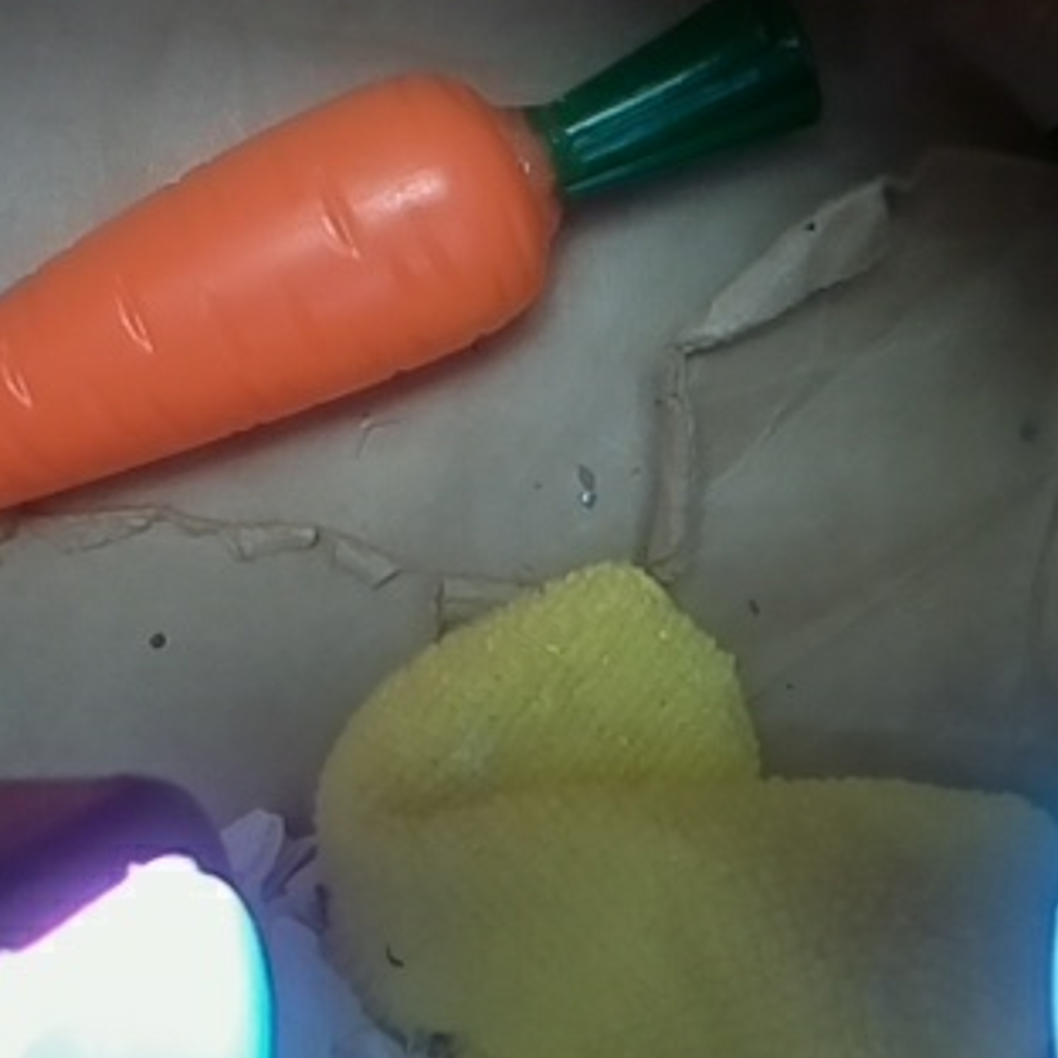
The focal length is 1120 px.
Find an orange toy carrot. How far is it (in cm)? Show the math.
Location: (357, 242)
Endpoints: (208, 165), (311, 405)
Span in pixels = √((311 - 208)² + (405 - 165)²) = 261 px
True span ≈ 2.7 cm
Distance from the camera = focal length · true span / span in pixels = 1120 · 2.7 / 261 = 11.6 cm
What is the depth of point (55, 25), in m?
0.128
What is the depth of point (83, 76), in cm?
12.9
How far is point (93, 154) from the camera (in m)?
0.130
